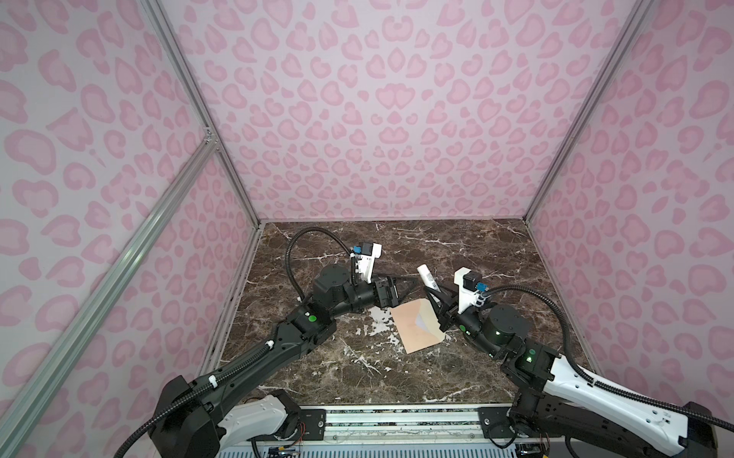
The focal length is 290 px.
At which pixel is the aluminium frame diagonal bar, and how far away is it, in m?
(198, 160), 0.854 m
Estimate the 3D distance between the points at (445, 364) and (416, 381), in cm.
10.3
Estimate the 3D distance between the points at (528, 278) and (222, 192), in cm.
115.3
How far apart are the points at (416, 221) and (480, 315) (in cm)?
67.7
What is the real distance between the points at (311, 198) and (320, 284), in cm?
72.0
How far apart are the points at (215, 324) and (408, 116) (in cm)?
96.3
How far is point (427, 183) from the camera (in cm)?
113.2
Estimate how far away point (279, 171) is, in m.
1.087
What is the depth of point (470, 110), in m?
0.926
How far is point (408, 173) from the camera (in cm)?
109.7
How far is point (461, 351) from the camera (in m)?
0.874
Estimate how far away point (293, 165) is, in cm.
106.7
